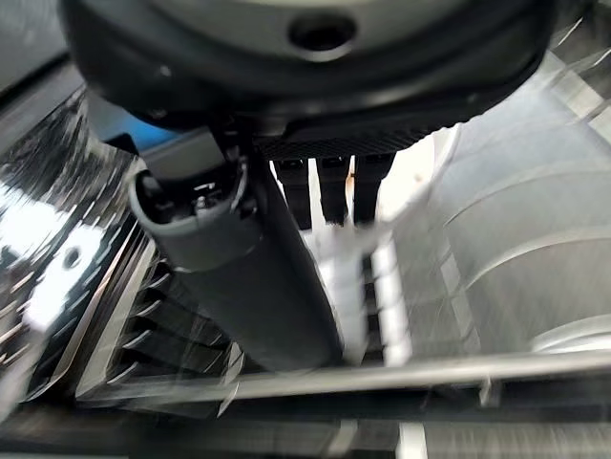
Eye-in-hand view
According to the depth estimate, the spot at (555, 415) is 4.7 inches from the camera.
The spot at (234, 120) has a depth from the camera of 2.1 inches.
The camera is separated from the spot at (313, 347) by 3.2 inches.
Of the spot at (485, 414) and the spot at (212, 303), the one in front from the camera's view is the spot at (212, 303).
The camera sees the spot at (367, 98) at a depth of 1.9 inches.
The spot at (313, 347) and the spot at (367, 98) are 2.5 inches apart.
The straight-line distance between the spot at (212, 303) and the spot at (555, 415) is 5.9 inches.
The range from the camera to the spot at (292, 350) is 3.2 inches.
